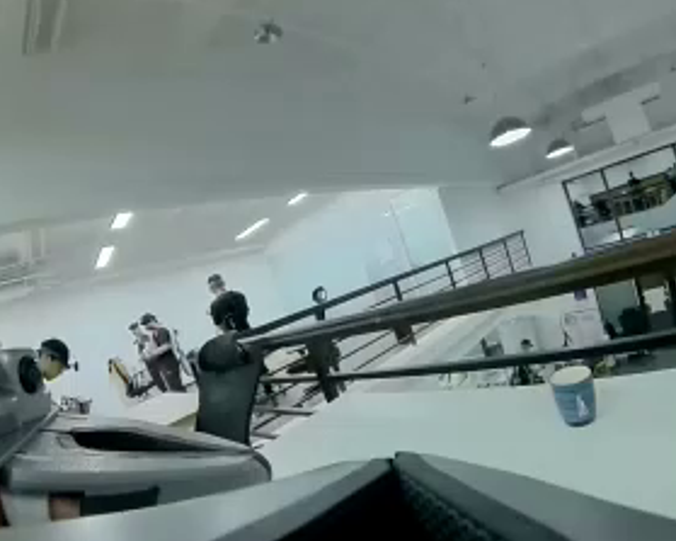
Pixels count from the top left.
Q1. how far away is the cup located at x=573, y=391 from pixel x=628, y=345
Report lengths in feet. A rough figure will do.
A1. 1 ft

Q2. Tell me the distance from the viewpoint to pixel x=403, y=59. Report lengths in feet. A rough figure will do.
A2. 11 ft

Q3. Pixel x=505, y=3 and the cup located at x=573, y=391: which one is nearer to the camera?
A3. the cup located at x=573, y=391

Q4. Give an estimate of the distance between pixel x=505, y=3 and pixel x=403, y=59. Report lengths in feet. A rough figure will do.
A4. 4 ft

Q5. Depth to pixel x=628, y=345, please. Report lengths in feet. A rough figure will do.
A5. 2 ft

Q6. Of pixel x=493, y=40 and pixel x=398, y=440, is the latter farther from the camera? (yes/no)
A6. no

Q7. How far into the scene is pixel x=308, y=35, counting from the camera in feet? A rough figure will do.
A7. 10 ft

